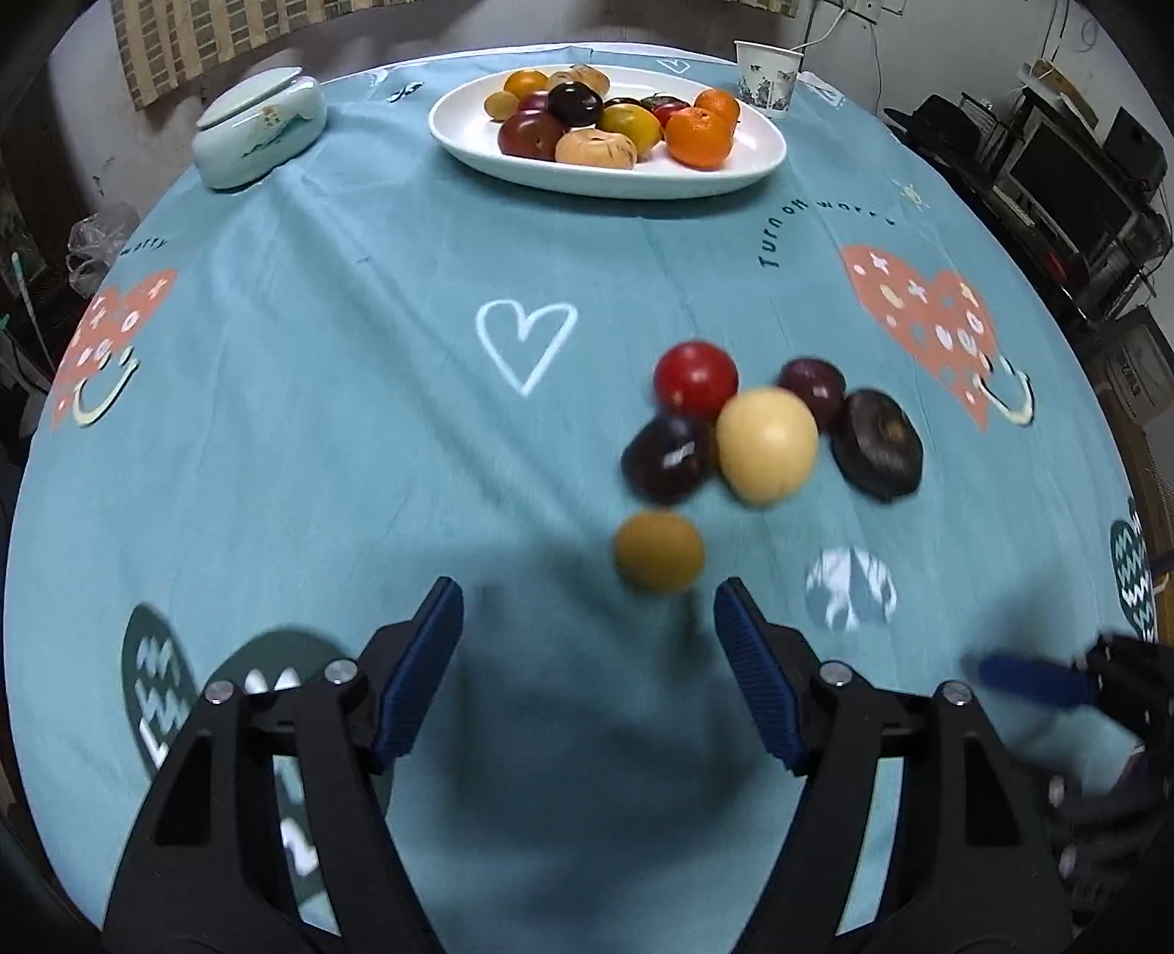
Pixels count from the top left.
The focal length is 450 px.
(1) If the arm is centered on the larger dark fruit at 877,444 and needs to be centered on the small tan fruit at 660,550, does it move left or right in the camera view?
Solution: left
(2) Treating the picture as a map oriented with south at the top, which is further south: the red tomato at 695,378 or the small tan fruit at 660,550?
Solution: the red tomato
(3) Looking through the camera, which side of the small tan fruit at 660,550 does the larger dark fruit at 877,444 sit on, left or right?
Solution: right
